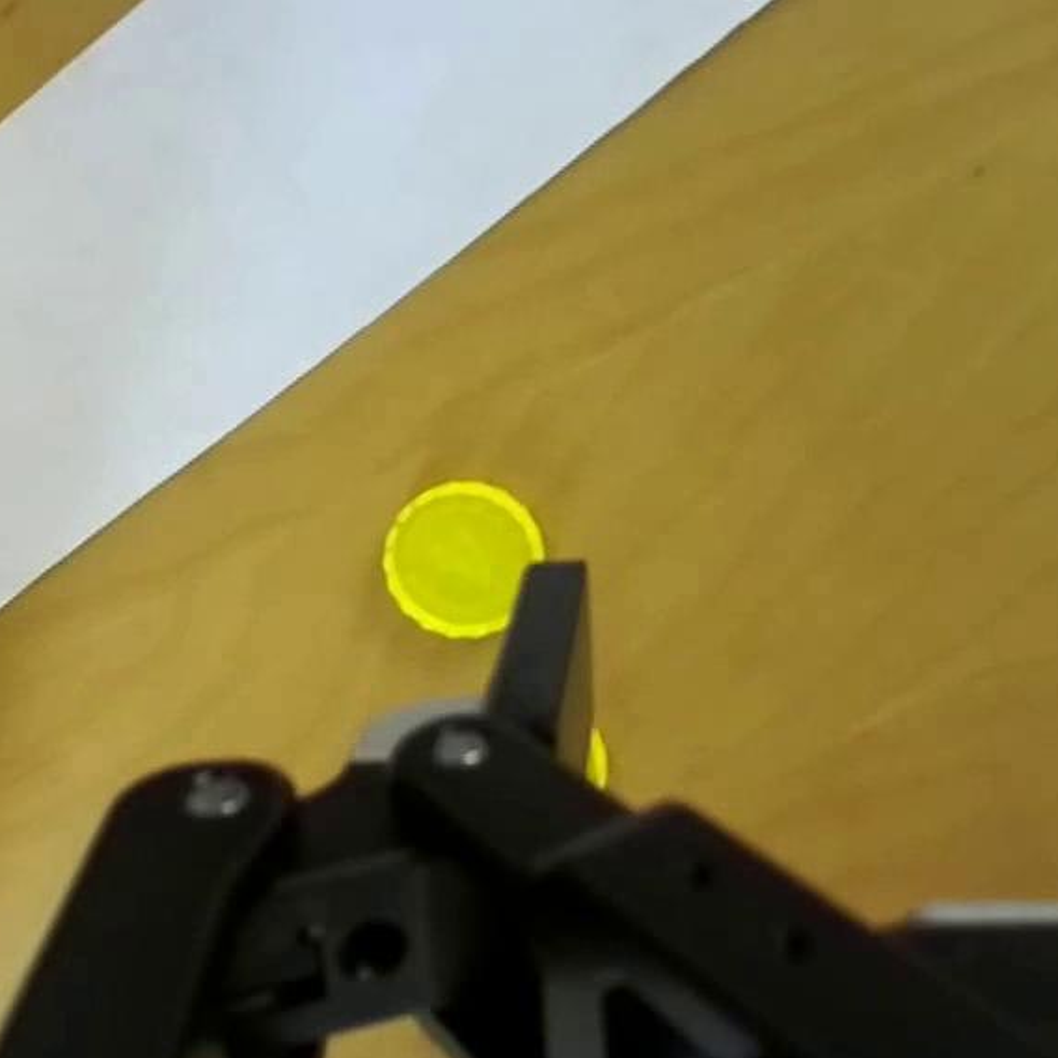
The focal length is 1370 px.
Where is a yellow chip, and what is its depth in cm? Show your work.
Pixel: (462, 544)
Edge pixels: (421, 624), (497, 487)
Span in pixels = √((497 − 421)² + (624 − 487)²) = 157 px
True span ≈ 3.2 cm
Depth = focal length × true span ÷ span in pixels = 1370 × 3.2 ÷ 157 = 27.9 cm
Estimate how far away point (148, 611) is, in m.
0.282
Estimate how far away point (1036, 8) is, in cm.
26.3
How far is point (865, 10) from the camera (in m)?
0.263
